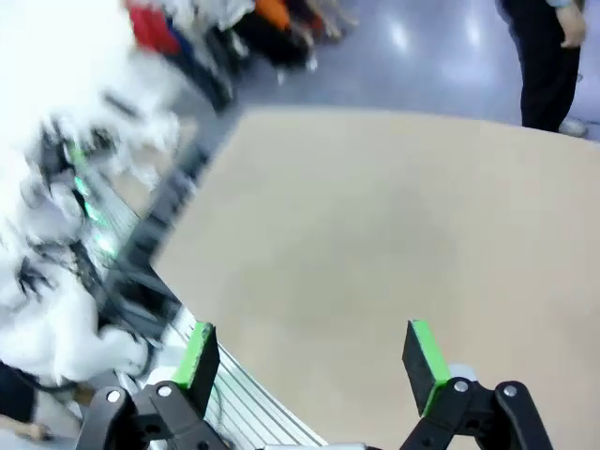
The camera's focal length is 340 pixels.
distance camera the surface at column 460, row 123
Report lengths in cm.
56
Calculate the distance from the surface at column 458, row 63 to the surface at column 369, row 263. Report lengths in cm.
188
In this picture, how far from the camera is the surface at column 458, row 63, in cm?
179
